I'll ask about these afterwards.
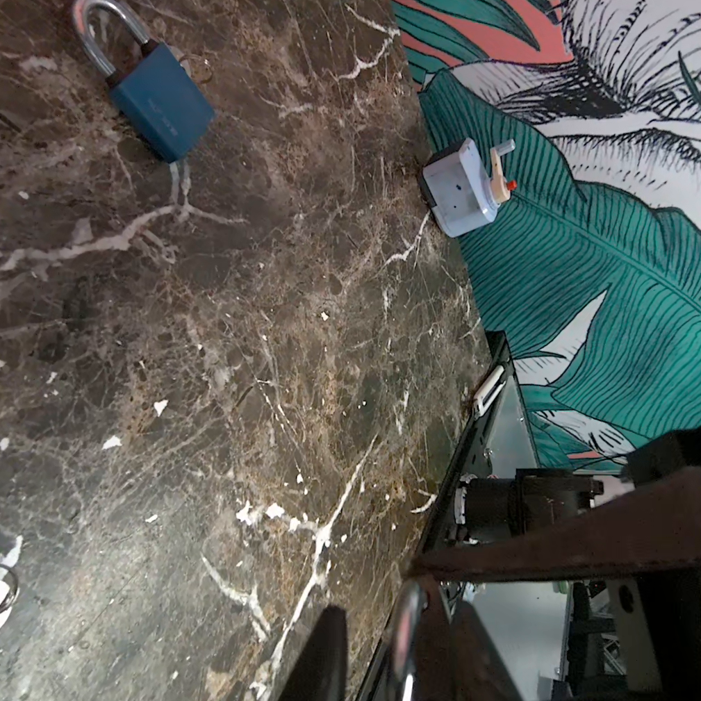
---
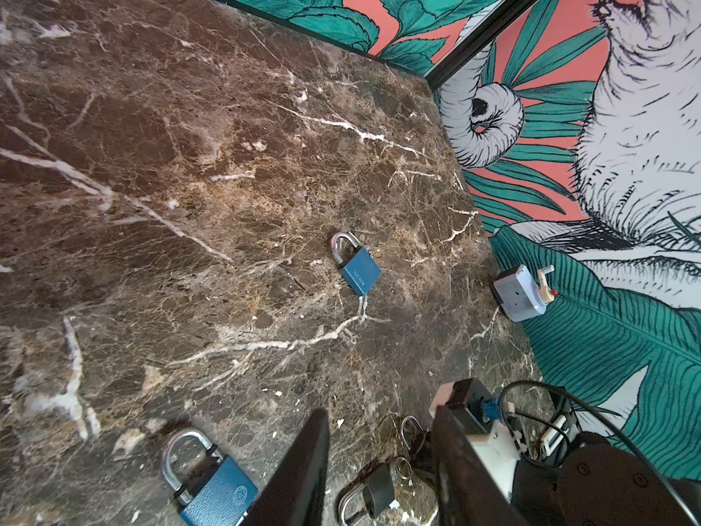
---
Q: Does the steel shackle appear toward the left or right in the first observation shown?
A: left
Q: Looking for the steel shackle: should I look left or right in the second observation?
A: left
